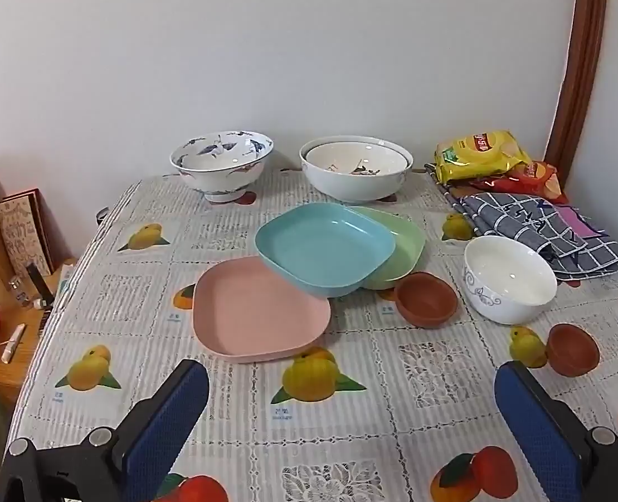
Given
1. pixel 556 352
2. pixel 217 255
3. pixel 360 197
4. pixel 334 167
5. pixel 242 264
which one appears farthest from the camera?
pixel 334 167

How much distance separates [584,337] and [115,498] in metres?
0.44

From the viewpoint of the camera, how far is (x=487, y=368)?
0.31 m

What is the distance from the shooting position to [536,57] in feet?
1.82

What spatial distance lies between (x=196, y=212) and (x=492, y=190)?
54.5 cm

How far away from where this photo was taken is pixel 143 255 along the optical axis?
46.0 centimetres

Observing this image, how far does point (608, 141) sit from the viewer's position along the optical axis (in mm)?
512

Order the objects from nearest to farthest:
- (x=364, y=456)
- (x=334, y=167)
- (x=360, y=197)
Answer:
(x=364, y=456) → (x=360, y=197) → (x=334, y=167)

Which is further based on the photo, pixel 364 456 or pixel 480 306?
pixel 480 306

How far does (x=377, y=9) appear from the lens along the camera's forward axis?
1.707 feet

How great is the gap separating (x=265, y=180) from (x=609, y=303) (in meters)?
0.63

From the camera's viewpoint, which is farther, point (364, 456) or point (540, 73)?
point (540, 73)

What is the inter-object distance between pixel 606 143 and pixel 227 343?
832 millimetres

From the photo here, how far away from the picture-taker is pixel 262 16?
1.707 ft

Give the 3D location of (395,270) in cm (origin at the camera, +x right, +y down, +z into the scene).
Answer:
(10.6, 2.4, 41.2)

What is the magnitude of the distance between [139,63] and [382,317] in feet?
2.09

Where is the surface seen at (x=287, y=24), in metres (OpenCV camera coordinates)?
(-0.052, -0.416, 0.534)

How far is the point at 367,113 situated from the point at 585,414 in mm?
628

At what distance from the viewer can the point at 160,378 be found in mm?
306

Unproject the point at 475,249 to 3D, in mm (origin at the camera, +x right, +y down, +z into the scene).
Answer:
(202, -3, 384)

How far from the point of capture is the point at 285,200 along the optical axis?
1.883 feet

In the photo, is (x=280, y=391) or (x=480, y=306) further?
(x=480, y=306)

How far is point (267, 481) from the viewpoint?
0.23m
